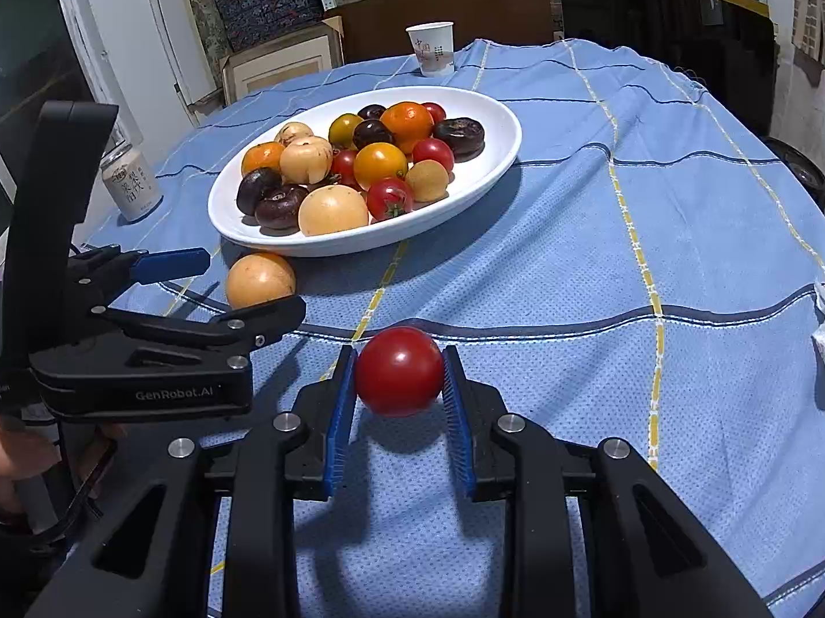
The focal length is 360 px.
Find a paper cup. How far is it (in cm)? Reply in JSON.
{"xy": [431, 39], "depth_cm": 44.7}
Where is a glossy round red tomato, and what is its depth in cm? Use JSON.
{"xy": [428, 148], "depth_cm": 23.7}
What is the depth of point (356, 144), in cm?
25.6
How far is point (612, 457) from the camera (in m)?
0.061
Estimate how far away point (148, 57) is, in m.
1.029
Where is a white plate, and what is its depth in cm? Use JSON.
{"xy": [485, 112], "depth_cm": 28.6}
